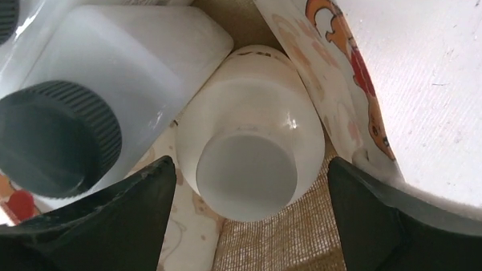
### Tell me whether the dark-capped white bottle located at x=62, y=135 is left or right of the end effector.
Left

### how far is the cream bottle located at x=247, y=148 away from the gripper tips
3 centimeters

